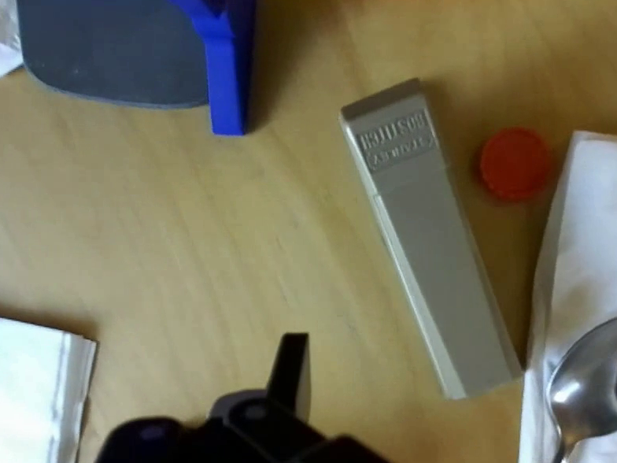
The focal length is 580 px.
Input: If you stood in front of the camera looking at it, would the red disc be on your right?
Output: no
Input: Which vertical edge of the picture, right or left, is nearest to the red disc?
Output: right
